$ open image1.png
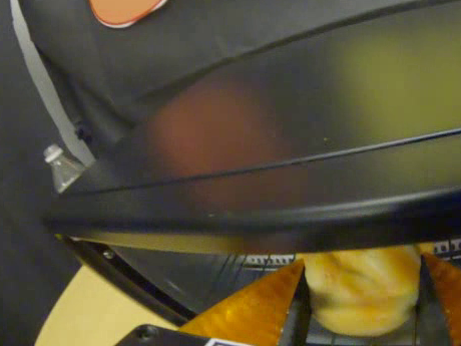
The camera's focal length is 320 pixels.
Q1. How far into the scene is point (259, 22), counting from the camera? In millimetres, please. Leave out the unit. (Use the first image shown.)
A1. 440

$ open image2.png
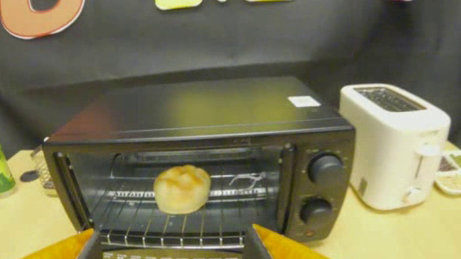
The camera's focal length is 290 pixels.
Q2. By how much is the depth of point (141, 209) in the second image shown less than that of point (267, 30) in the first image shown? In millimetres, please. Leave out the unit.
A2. 64

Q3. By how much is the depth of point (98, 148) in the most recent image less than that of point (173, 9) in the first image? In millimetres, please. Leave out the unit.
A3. 231

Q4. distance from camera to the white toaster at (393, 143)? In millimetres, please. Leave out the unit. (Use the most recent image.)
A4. 344

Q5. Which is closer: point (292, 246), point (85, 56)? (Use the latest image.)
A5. point (292, 246)

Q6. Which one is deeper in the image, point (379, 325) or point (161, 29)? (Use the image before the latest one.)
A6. point (161, 29)

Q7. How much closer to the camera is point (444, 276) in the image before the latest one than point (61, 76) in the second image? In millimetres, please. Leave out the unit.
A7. 515

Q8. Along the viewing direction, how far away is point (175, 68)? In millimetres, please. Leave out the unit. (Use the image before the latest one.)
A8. 549

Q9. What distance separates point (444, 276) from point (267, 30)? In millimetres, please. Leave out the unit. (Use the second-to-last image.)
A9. 449

